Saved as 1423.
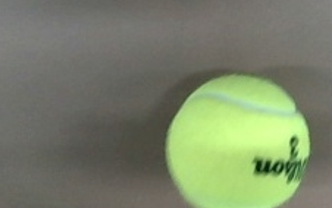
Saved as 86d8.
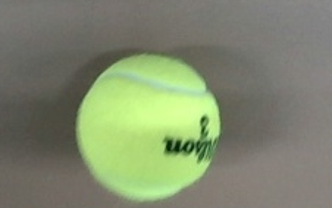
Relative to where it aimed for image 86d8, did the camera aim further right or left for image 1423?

Left

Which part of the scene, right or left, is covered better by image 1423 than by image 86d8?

Left

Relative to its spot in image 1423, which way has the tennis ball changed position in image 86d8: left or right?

Left

